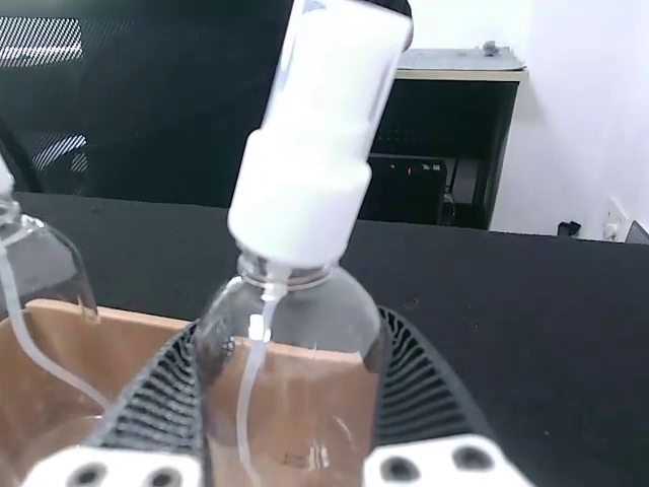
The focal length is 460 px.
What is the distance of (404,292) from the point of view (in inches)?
9.56

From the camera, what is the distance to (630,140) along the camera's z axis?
3.703ft

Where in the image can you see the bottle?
(289, 346)

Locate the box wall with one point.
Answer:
(61, 336)

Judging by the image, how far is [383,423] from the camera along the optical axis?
0.09 meters

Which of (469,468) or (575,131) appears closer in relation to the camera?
(469,468)

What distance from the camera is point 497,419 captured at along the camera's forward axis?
178mm

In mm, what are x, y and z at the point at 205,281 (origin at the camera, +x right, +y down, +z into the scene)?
(-62, 23, 254)

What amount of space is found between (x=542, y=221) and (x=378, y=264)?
1.35 meters

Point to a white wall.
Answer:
(583, 113)

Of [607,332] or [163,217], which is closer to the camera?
[607,332]

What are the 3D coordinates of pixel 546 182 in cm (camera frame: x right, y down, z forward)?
(67.9, -17.0, 137.8)

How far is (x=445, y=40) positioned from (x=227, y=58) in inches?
42.83

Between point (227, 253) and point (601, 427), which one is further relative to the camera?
point (227, 253)

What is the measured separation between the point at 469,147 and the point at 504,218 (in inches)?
10.69

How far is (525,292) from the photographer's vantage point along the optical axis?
24.0 cm

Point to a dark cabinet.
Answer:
(446, 152)

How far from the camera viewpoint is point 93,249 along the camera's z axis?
28.4cm

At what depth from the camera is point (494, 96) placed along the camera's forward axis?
4.346 feet

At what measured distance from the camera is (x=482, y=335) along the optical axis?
0.21 metres

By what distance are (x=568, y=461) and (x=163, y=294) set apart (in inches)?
7.66
